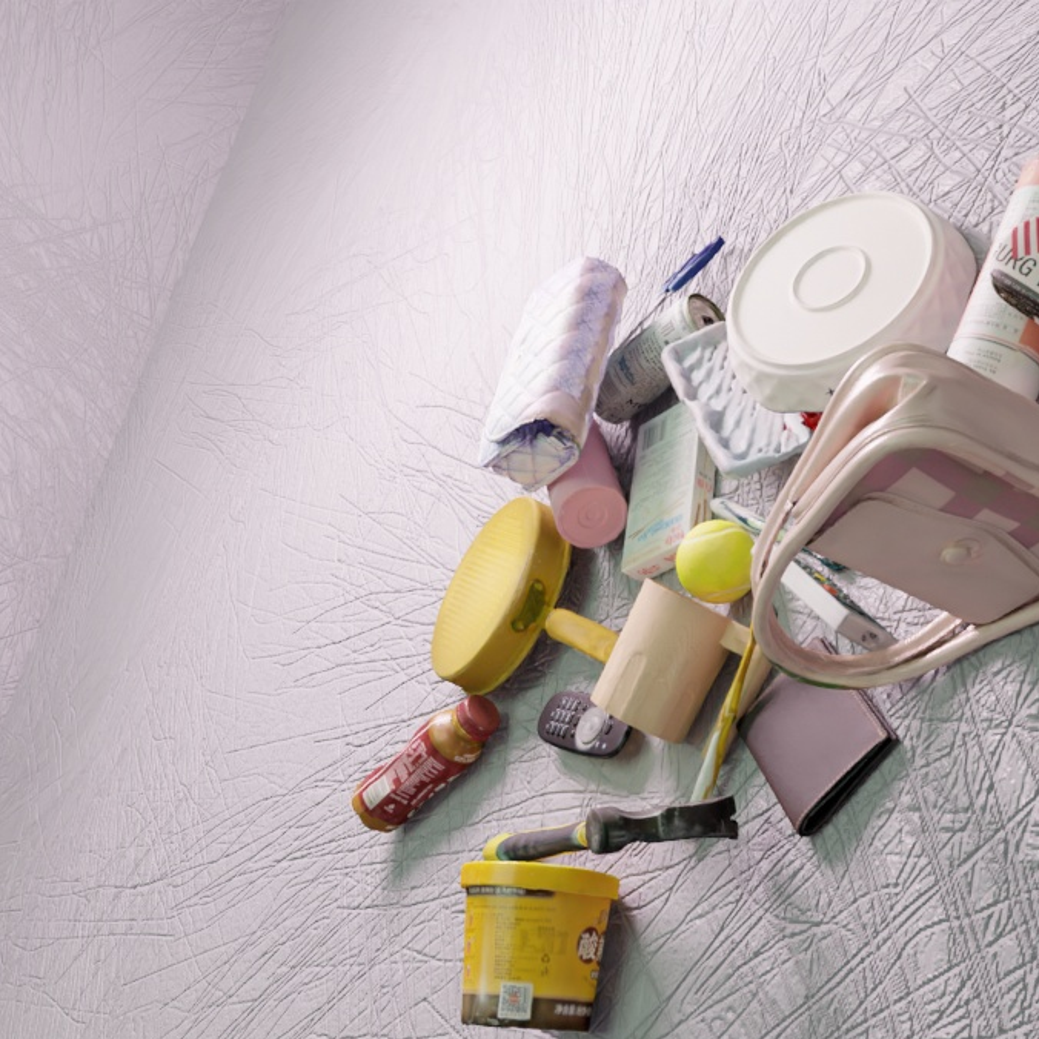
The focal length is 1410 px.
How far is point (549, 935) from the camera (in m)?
0.981
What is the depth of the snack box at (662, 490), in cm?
122.3
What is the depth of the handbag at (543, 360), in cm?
126.2
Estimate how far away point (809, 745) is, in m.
0.968
